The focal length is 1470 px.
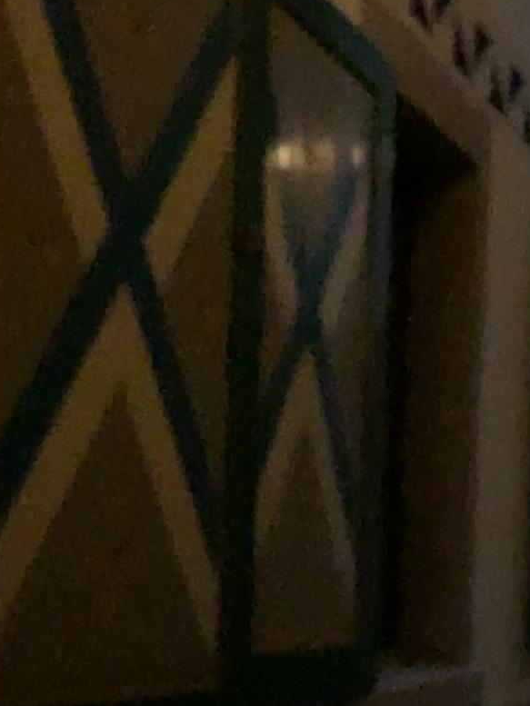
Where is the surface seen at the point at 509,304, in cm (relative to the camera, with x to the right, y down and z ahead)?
(79, -15, 478)

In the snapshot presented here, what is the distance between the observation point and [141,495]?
2324 mm

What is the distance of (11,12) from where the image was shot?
6.82ft

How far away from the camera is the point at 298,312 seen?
3014mm

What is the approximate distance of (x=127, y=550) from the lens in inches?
89.8

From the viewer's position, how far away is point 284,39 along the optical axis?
297 centimetres

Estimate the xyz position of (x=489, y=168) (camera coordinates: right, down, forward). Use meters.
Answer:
(0.70, -0.57, 4.63)

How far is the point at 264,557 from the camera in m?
2.78

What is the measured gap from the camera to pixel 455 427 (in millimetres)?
4352

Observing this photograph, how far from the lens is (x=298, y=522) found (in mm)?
2984

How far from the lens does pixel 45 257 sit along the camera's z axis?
6.96ft

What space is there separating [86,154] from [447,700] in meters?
2.50

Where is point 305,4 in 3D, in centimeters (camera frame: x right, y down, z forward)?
(8, -72, 312)
